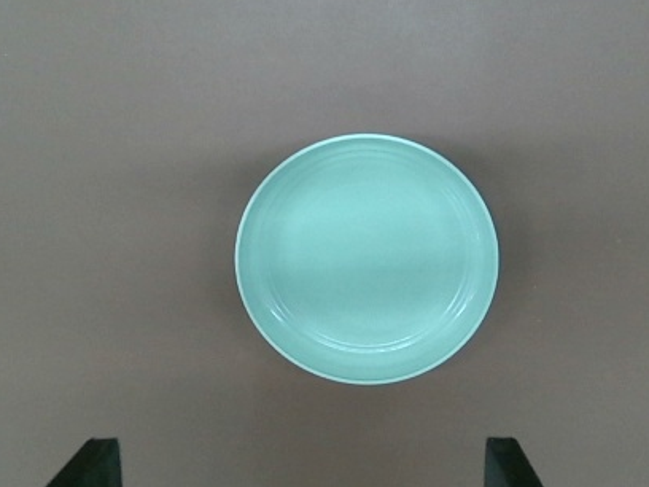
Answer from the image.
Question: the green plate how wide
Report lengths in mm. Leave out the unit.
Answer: 195

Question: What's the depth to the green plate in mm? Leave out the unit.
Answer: 480

